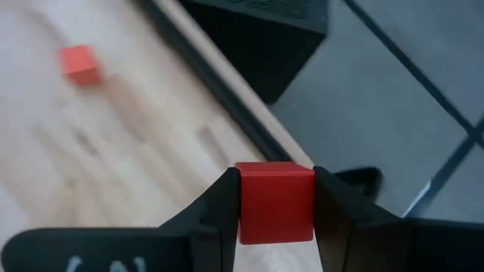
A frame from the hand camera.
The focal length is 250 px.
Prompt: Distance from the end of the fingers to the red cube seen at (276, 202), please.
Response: approximately 1.5 cm

